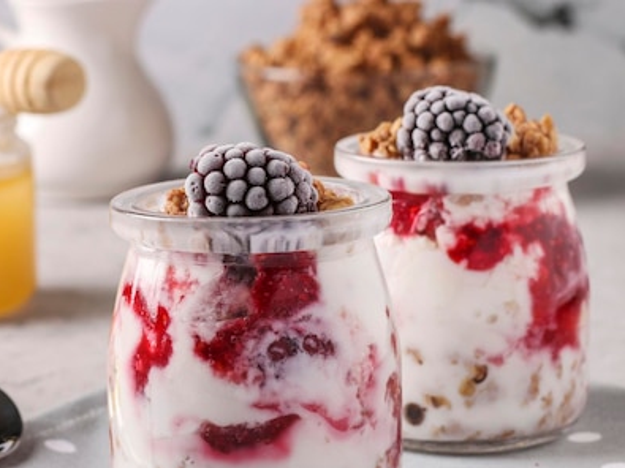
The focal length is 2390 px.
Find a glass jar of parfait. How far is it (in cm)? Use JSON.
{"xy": [253, 353], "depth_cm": 54.2}
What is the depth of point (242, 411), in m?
0.544
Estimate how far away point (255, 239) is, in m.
0.539
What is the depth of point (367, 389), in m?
0.554
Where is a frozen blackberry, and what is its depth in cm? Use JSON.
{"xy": [247, 182], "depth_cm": 54.2}
